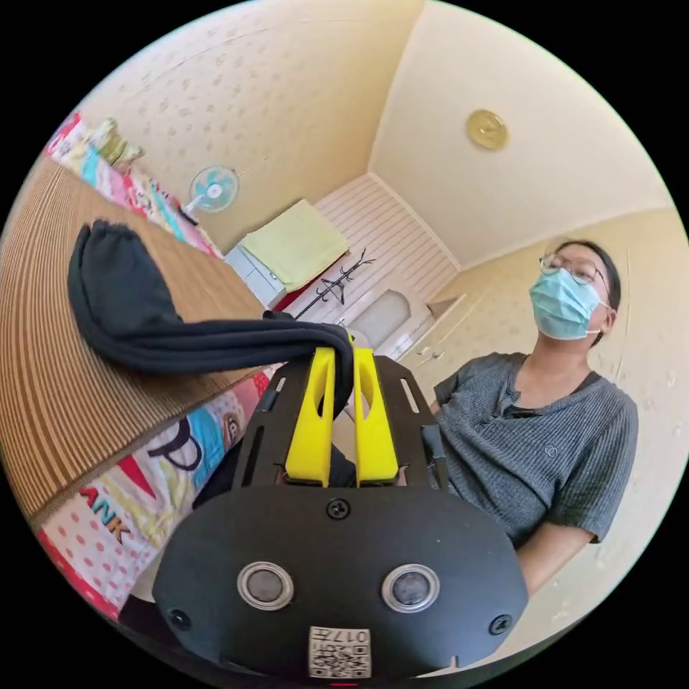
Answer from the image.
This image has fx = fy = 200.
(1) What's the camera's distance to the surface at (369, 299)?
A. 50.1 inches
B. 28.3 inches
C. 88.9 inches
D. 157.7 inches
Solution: C
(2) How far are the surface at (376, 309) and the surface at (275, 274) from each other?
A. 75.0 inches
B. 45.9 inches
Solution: B
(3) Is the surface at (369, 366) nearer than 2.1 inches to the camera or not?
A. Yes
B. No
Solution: B
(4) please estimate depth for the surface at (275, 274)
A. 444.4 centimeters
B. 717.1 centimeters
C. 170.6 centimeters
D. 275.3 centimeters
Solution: C
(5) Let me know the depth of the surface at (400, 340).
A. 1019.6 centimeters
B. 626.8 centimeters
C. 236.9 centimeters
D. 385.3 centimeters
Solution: C
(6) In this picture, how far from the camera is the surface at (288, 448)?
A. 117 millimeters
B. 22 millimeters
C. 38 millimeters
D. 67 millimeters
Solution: D
